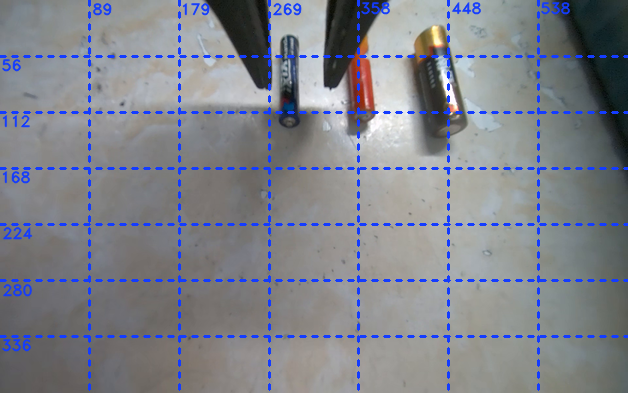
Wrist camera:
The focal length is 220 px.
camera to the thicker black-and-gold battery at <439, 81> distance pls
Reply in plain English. Depth: 9.9cm.
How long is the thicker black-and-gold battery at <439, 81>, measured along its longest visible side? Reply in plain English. It's 4.9cm long.
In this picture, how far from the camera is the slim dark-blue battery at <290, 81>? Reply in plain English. 10.2cm.
